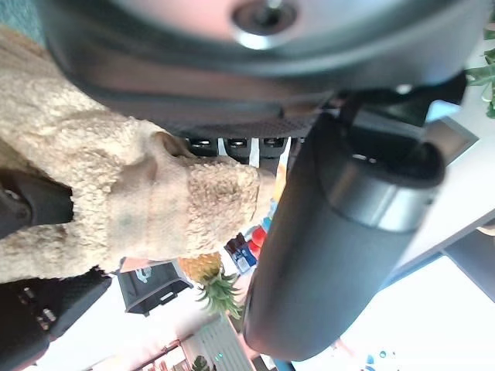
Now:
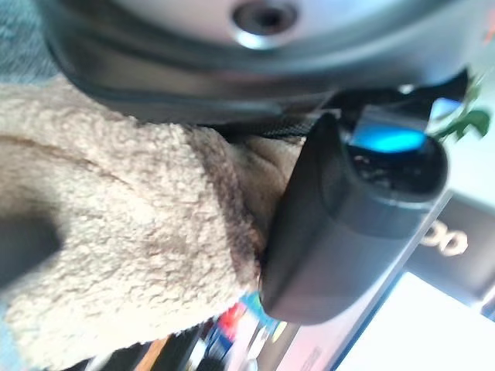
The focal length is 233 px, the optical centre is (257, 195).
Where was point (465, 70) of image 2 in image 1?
on the gripper
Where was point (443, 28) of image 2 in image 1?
on the gripper
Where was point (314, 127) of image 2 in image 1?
on the gripper
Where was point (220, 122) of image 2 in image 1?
on the gripper
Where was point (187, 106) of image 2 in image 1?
on the gripper
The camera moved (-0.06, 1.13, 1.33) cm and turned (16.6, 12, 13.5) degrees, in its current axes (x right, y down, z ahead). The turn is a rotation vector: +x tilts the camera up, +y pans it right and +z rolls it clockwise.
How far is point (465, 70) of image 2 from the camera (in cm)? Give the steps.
In image 1: it moves with the camera, so can't triangulate
Depth by eye ≈ 4.8 cm
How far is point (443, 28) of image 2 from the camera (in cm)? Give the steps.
In image 1: it moves with the camera, so can't triangulate
Depth by eye ≈ 3.9 cm
